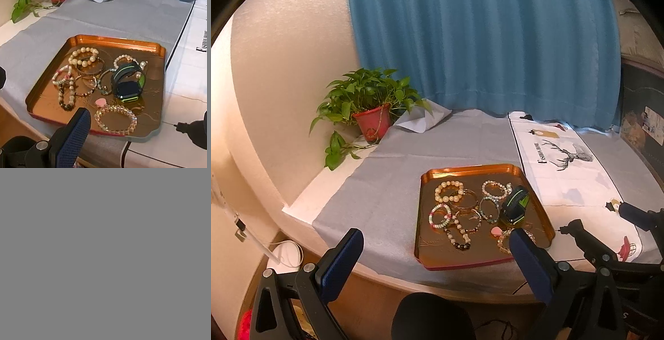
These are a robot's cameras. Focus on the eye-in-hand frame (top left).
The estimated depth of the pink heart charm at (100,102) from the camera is 12.1 inches.
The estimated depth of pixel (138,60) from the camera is 14.9 inches.
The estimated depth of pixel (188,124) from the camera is 10.0 inches.
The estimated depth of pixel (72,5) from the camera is 25.7 inches.
